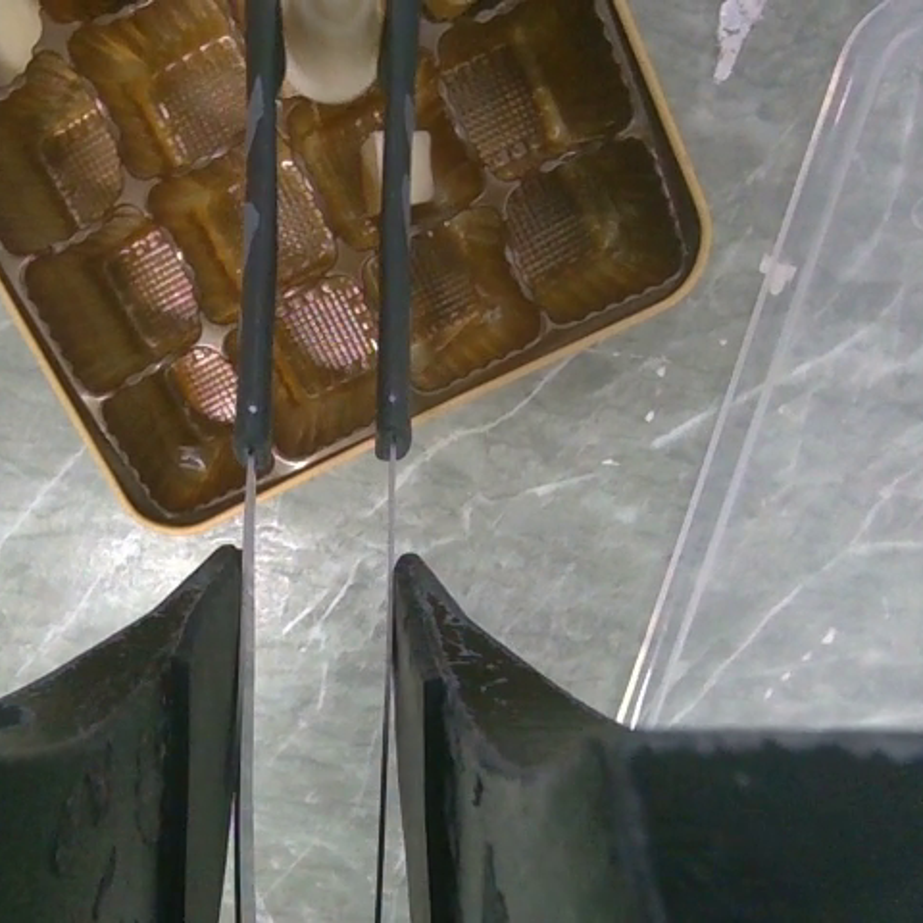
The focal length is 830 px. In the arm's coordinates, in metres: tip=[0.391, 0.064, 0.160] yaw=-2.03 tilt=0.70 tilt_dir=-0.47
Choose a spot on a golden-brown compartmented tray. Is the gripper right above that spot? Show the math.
Golden-brown compartmented tray: pixel (85, 158)
Spot straight below the gripper: (335, 468)
Error right in the image ≈ -0.081 m
Error up in the image ≈ 0.092 m
Image right, in the arm's axes = (cos(yaw), sin(yaw)) = (cos(-2.03), sin(-2.03)) = (-0.443, -0.896)
Image up, in the arm's axes = (-sin(yaw), cos(yaw)) = (0.896, -0.443)
Move = error right * image right + error up * image up = -0.081 * (-0.443, -0.896) + 0.092 * (0.896, -0.443) = (0.118, 0.032) m
Target = tip + move = (0.391, 0.064) + (0.118, 0.032) = (0.509, 0.096) m
Length of the move = sqrt(0.118^2 + 0.032^2) = 0.122 m
Lined up (within 0.02 m)? 0.122 >= 0.02, so no
